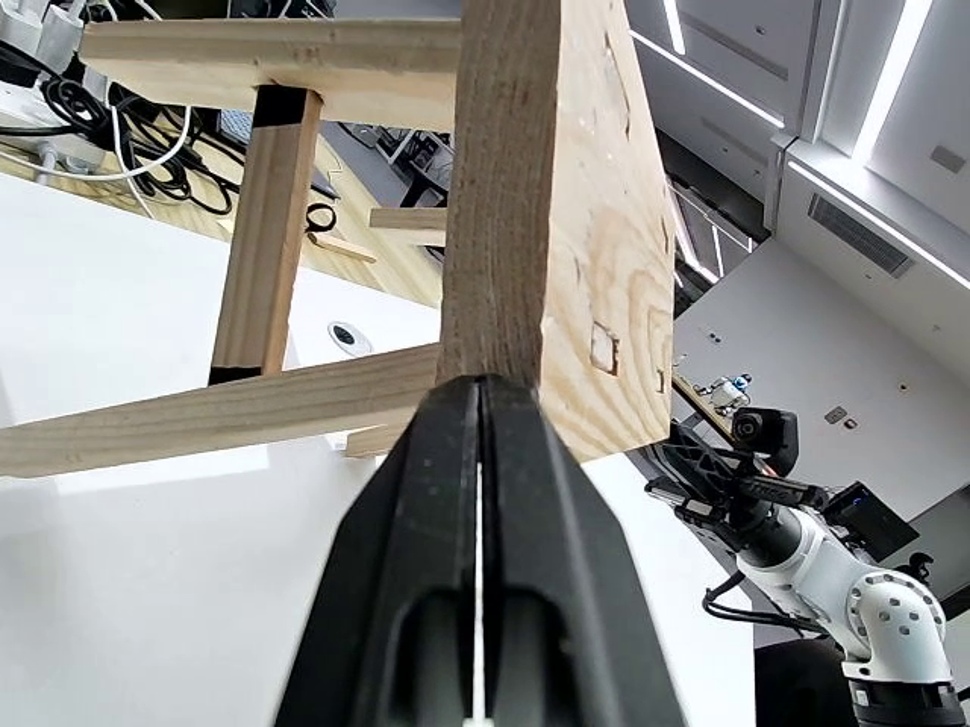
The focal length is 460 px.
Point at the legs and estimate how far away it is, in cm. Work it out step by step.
Location: (269, 227)
Opposite edges: (234, 233), (300, 244)
Span in the image = sqrt((300 - 234)^2 + (244 - 233)^2) = 67 px
Physical span: about 2.5 cm
Distance = focal length * physical span / span in the image = 460 * 2.5 / 67 = 17.2 cm
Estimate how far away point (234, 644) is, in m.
0.21
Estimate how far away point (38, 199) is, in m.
0.32
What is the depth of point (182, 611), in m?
0.21
